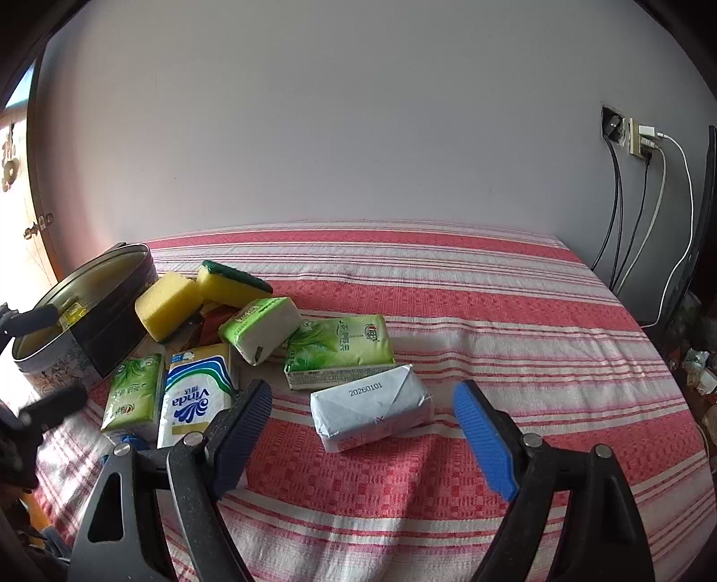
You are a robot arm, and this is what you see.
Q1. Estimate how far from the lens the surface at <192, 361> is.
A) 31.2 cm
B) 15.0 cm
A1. B

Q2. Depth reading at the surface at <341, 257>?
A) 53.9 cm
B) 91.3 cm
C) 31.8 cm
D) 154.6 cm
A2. C

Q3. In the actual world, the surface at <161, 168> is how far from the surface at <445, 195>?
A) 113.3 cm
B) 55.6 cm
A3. B

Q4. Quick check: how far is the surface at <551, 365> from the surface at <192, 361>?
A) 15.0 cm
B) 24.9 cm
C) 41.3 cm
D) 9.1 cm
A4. B

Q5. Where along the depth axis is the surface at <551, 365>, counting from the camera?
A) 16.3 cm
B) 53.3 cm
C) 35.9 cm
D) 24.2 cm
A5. A

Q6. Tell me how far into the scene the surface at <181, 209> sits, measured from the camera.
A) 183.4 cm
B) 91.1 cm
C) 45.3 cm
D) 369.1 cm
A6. C

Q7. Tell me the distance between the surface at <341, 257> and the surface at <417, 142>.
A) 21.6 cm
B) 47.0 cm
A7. A

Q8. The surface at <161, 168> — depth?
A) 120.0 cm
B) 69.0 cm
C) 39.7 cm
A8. C

